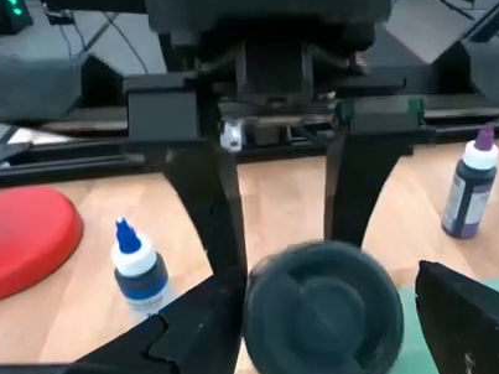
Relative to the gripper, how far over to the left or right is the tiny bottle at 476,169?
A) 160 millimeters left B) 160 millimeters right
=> B
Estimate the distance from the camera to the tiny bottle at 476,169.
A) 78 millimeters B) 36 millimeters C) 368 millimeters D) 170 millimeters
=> C
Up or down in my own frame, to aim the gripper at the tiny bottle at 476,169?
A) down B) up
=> A
